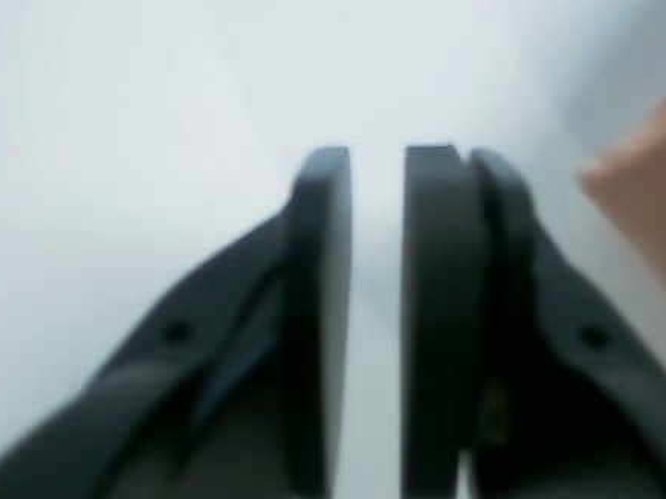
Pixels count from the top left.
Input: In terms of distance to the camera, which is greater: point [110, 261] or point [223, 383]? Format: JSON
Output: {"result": "point [110, 261]"}
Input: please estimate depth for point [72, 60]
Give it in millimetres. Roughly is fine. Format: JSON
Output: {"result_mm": 283}
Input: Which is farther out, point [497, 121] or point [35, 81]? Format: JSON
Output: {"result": "point [35, 81]"}
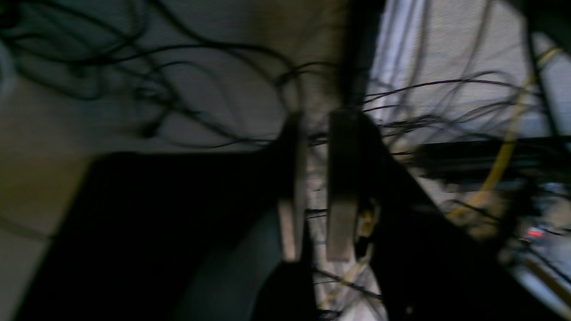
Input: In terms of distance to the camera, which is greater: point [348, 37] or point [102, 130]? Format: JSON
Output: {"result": "point [102, 130]"}
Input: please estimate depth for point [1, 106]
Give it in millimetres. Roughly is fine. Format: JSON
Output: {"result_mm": 682}
